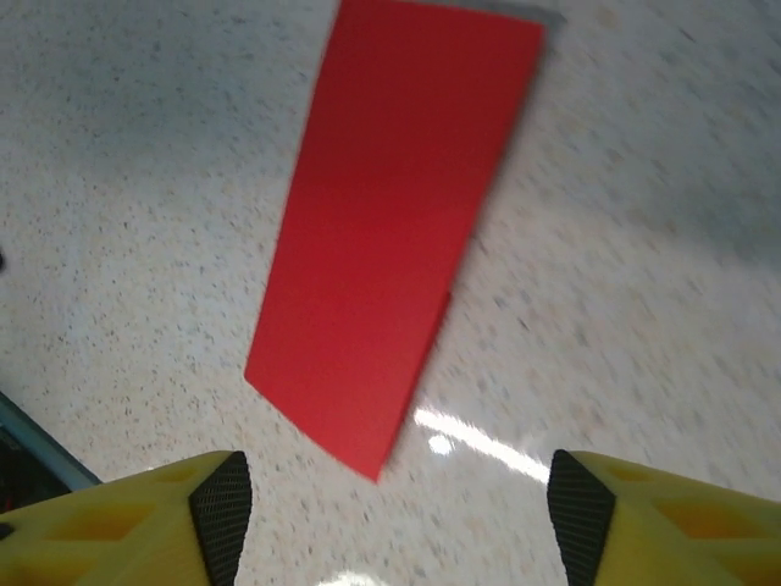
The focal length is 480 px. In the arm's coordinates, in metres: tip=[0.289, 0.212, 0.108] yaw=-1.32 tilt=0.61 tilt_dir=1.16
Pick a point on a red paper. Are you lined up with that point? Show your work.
Red paper: pixel (421, 88)
Where the gripper would land, going straight down: (526, 365)
Error right in the picture ≈ -0.042 m
Error up in the picture ≈ 0.107 m
Picture right, in the arm's axes = (cos(yaw), sin(yaw)) = (cos(-1.32), sin(-1.32)) = (0.248, -0.969)
Picture up, in the arm's axes = (-sin(yaw), cos(yaw)) = (0.969, 0.248)
Move = error right × picture right + error up × picture up = -0.042 × (0.248, -0.969) + 0.107 × (0.969, 0.248) = (0.093, 0.067) m
Target = tip + move = (0.289, 0.212) + (0.093, 0.067) = (0.382, 0.279) m
Length of the move = √(0.093² + 0.067²) = 0.115 m
Lined up (within 0.02 m)? 0.115 ≥ 0.02, so no
